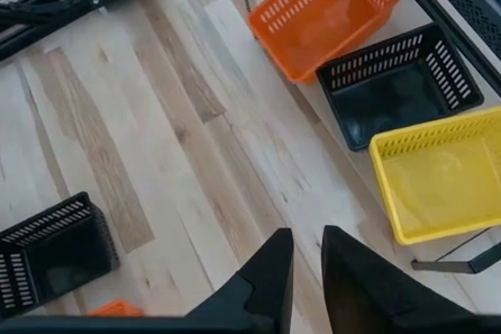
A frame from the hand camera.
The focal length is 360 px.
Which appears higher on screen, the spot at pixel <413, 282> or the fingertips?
the fingertips

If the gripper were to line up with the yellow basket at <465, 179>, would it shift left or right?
right

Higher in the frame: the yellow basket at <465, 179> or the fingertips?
the yellow basket at <465, 179>

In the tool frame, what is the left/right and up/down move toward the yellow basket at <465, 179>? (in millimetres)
right: 205 mm, down: 87 mm

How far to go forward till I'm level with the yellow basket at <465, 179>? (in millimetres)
286 mm

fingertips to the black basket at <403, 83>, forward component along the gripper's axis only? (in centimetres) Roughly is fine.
38 cm

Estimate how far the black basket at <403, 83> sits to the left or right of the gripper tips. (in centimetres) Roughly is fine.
right: 16 cm

